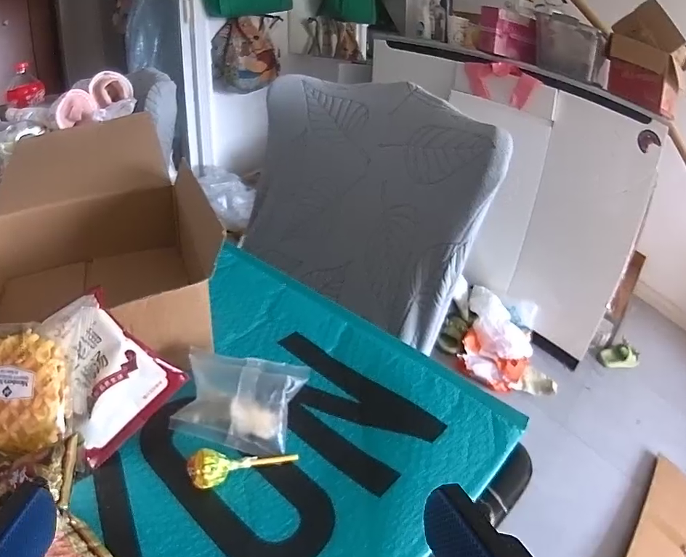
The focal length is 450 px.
Q1. Guess how far the point at 208,537 is from the lens. Roughly is fine. Write numbers in words.
A1. Twenty-four centimetres

Q2. Can you tell how far the point at 269,542 is from the camera? Roughly is fine. Write numbers in words.
A2. Twenty-four centimetres

Q3. Depth estimate for the point at 139,348, please. Roughly is fine. Write numbers in words.
A3. Twenty-eight centimetres

